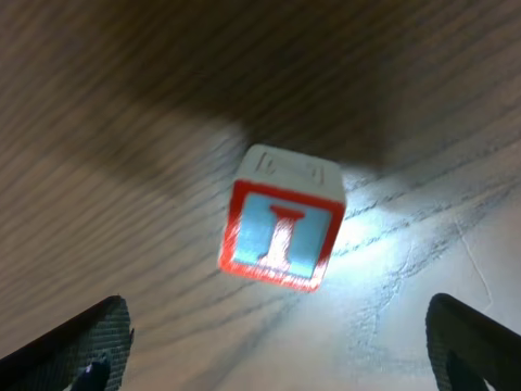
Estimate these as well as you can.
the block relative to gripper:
0.4 cm to the right, 3.2 cm up, 0.7 cm forward
